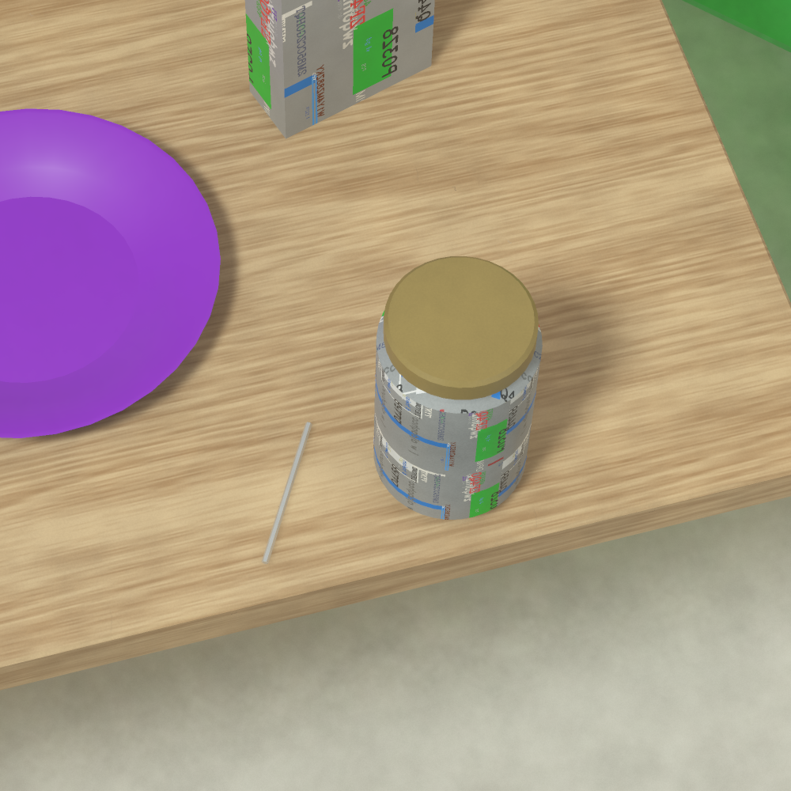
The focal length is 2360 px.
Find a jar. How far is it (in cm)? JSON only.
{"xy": [455, 387], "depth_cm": 106.4}
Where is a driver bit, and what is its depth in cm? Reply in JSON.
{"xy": [286, 493], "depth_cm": 118.0}
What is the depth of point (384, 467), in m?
1.16
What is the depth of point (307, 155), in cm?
128.7
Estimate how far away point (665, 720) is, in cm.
183.9
